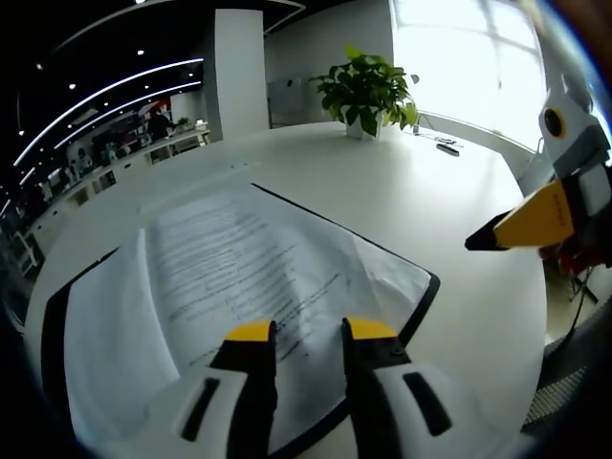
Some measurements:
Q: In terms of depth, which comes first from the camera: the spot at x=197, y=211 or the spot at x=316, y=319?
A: the spot at x=316, y=319
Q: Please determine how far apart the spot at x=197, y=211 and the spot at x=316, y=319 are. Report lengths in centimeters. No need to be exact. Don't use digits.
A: twenty-two centimetres
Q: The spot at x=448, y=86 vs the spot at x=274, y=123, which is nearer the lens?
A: the spot at x=448, y=86
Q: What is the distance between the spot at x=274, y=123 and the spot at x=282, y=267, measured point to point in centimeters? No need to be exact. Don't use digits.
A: three hundred seventy-seven centimetres
